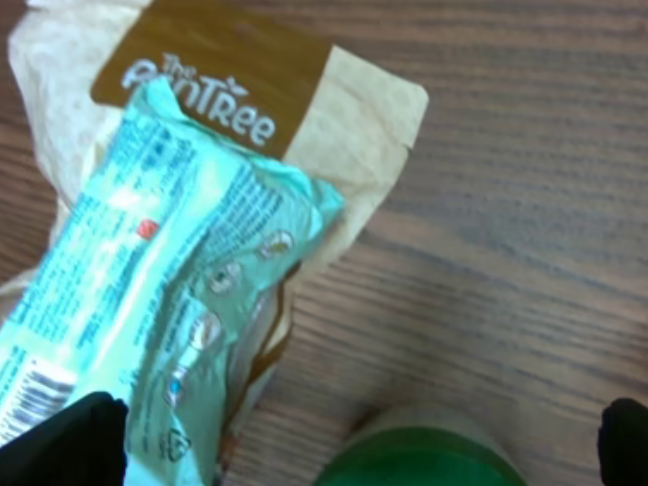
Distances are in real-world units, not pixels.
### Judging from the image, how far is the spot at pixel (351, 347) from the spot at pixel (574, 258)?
9.2cm

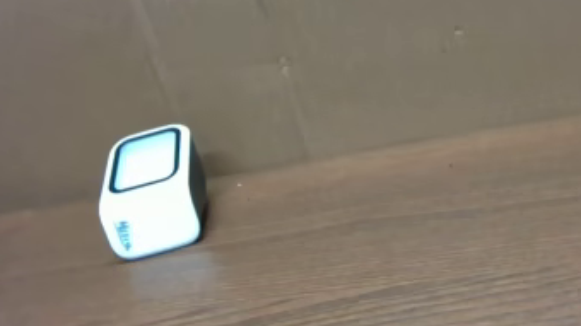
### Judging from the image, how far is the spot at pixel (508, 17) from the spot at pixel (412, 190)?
20.1cm

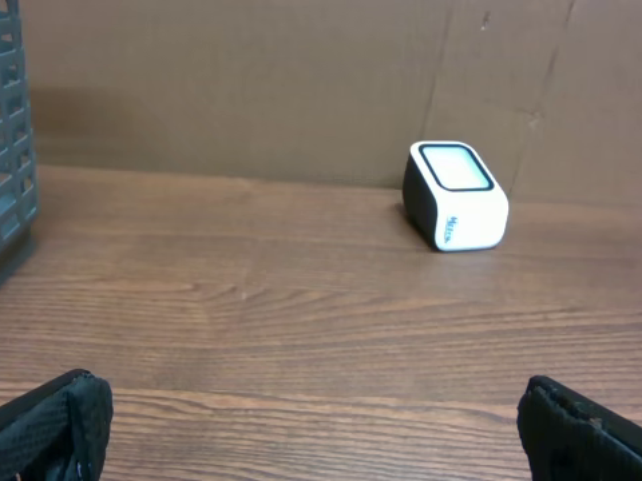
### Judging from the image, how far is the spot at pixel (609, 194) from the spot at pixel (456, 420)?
51.8cm

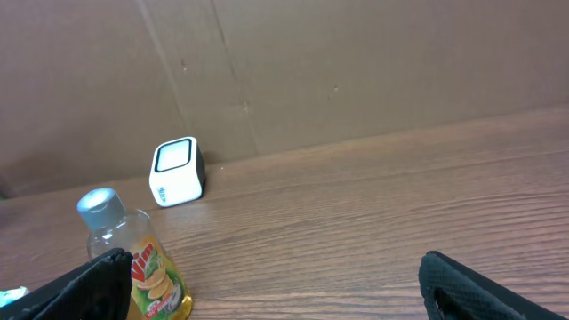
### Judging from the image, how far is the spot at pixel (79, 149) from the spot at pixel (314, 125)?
59.3cm

